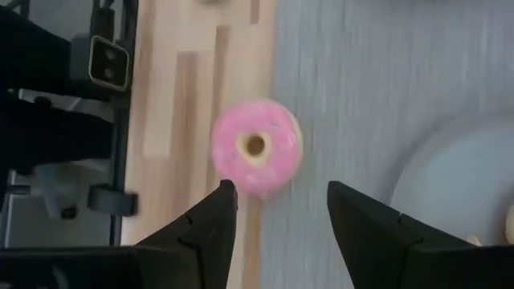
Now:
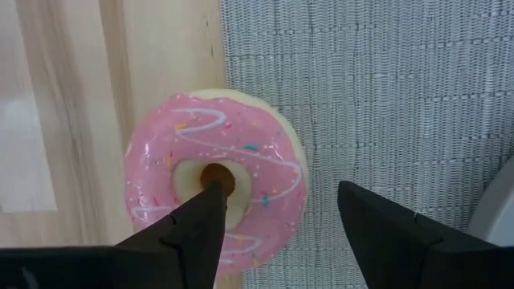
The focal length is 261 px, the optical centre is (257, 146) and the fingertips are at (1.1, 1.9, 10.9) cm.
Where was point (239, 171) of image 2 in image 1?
[266, 136]
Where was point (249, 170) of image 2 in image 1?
[271, 136]
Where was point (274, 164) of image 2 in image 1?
[283, 133]
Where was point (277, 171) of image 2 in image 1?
[284, 137]
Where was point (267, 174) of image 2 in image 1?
[280, 138]
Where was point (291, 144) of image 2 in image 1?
[293, 125]
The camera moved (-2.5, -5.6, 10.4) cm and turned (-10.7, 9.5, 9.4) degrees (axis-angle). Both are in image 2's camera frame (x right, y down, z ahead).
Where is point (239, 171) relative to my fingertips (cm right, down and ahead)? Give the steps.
Same point in image 1: (266, 136)
Lens distortion: small
With the camera's turn undone = (266, 136) rotated by (10.7, -9.5, -9.4) degrees = (216, 88)
Shift in y = 88 - 171 = -83 px
Pixels from centre = 88 - 146 = -58 px
Depth = (focal length * move down - pixels from centre * move ahead) / shift = (261 * (-5.6) - (-58) * 10.4) / (-83) = (-1461.6 - (-603.2)) / (-83) = -858.4 / (-83) = 10.3 cm
Right of the camera = (x - centre x) * depth / focal length = (239 - 257) * 10.3 / 261 = -0.7 cm
Down from the camera = (y - centre y) * depth / focal length = (171 - 146) * 10.3 / 261 = 1.0 cm
Offset = (right, down, depth) - fingertips = (-0.7, 1.0, 10.3) - (1.1, 1.9, 10.9) = (-1.8, -0.9, -0.6) cm
Between the fingers? maybe
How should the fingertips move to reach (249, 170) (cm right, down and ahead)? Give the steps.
Same point in image 1: (271, 136)
Lens distortion: small
With the camera's turn undone = (271, 136) rotated by (10.7, -9.5, -9.4) degrees = (221, 88)
Shift in y = 88 - 170 = -82 px
Pixels from centre = 88 - 146 = -58 px
Depth = (focal length * move down - pixels from centre * move ahead) / shift = (261 * (-5.6) - (-58) * 10.4) / (-82) = (-1461.6 - (-603.2)) / (-82) = -858.4 / (-82) = 10.5 cm
Right of the camera = (x - centre x) * depth / focal length = (249 - 257) * 10.5 / 261 = -0.3 cm
Down from the camera = (y - centre y) * depth / focal length = (170 - 146) * 10.5 / 261 = 1.0 cm
Offset = (right, down, depth) - fingertips = (-0.3, 1.0, 10.5) - (1.1, 1.9, 10.9) = (-1.4, -0.9, -0.4) cm
Between the fingers? yes
